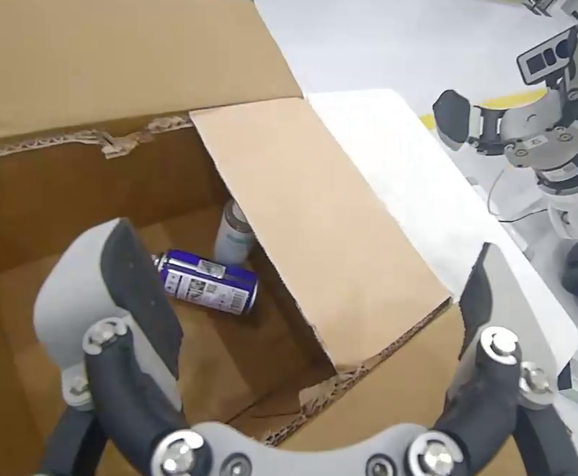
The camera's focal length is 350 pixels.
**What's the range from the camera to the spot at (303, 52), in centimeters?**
roughly 185.3 cm

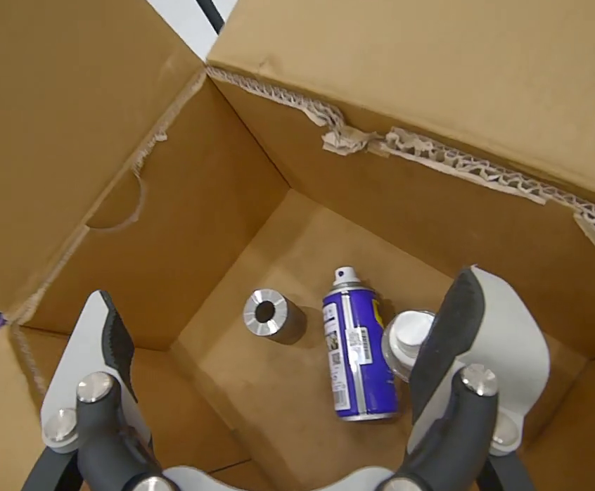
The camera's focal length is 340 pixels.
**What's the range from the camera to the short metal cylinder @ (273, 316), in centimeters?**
roughly 25.8 cm

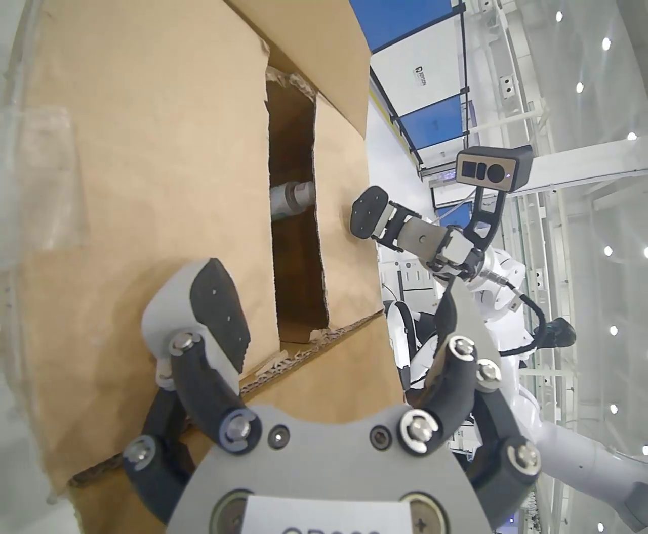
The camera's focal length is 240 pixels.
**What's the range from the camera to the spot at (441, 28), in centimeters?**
roughly 222.1 cm

